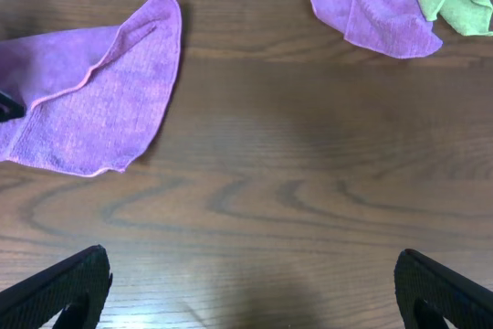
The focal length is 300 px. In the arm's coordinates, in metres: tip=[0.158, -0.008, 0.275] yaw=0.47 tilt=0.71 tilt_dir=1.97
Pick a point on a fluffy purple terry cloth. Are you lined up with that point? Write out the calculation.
Fluffy purple terry cloth: pixel (90, 77)
Spot straight below the gripper: (237, 254)
Error right in the image ≈ -0.210 m
Error up in the image ≈ 0.237 m
Image right, in the arm's axes = (cos(yaw), sin(yaw)) = (cos(0.47), sin(0.47)) = (0.892, 0.453)
Image up, in the arm's axes = (-sin(yaw), cos(yaw)) = (-0.453, 0.892)
Move = error right × image right + error up × image up = -0.210 × (0.892, 0.453) + 0.237 × (-0.453, 0.892) = (-0.295, 0.116) m
Goal = tip + move = (0.158, -0.008) + (-0.295, 0.116) = (-0.137, 0.108) m
Distance to move = √((-0.295)² + 0.116²) = 0.317 m
Lined up (within 0.02 m)? 0.317 ≥ 0.02, so no
